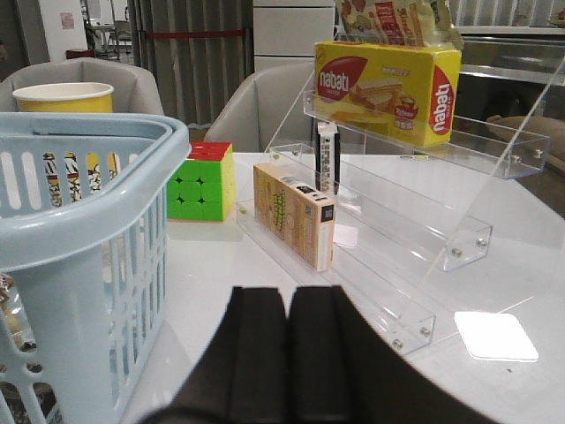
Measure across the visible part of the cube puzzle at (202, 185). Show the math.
Real span ≈ 11.7 cm
Edges: (202, 141), (202, 221)
Apparent span = 221 − 141 = 80 px
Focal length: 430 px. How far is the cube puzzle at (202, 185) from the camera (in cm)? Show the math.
Depth = focal length × real span / apparent span = 430 × 11.7 / 80 = 62.9 cm
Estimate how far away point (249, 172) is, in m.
0.792
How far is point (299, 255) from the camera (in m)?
0.511
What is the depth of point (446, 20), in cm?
44.8
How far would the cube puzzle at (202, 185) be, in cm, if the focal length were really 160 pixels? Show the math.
Depth = focal length × real span / apparent span = 160 × 11.7 / 80 = 23.4 cm
